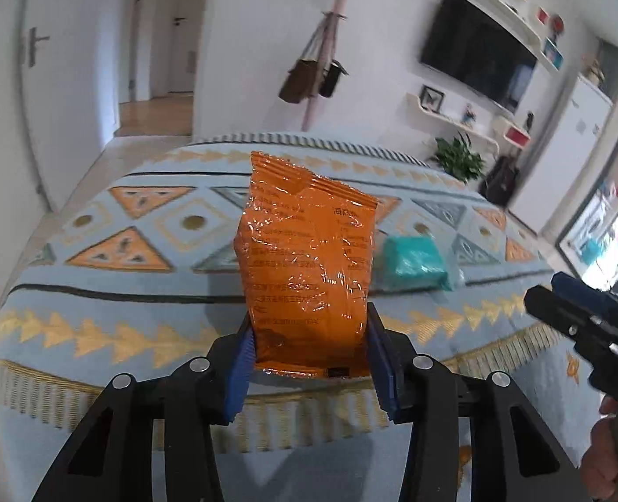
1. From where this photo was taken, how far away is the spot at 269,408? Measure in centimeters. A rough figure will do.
12 centimeters
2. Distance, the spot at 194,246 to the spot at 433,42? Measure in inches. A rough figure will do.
75 inches
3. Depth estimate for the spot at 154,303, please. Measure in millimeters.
142 millimeters
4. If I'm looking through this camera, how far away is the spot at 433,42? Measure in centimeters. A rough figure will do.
121 centimeters
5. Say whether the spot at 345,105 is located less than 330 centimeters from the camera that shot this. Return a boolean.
true
